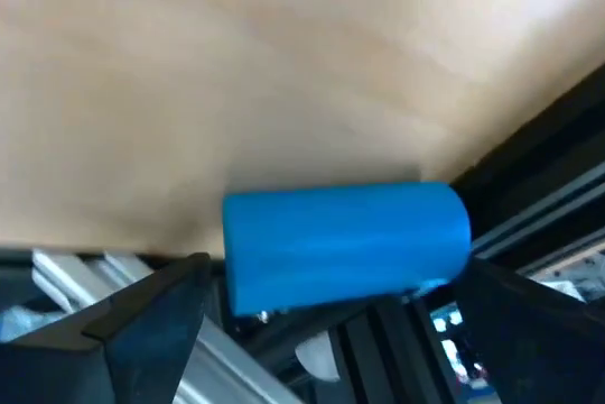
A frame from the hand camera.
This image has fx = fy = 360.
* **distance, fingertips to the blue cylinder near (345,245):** 0.020m.
